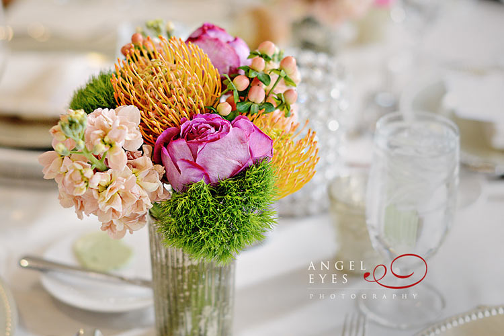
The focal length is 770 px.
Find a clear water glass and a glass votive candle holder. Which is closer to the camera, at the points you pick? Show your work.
Clear water glass: pixel (412, 205), depth: about 57.4 cm
Glass votive candle holder: pixel (352, 221), depth: about 64.5 cm
Depths: 57.4 < 64.5
Closer to the camera: clear water glass
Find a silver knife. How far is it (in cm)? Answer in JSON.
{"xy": [77, 271], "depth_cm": 63.3}
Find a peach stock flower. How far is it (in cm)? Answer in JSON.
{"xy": [117, 176], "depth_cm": 45.9}
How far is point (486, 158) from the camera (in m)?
0.767
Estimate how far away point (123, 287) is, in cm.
63.2
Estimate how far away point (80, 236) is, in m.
0.689
